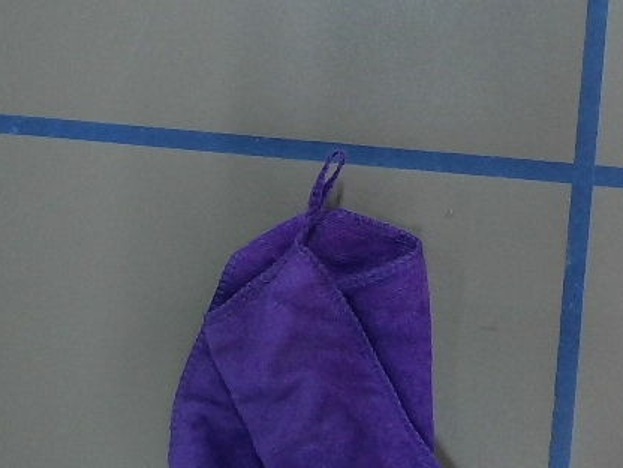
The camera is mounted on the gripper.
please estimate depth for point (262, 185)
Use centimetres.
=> 35.0 centimetres
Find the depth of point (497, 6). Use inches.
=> 13.3 inches
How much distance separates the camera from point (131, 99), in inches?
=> 14.0 inches
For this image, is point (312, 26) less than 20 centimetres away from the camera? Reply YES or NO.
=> NO
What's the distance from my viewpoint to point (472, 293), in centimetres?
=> 33.8 centimetres
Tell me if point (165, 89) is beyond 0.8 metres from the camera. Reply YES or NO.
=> NO
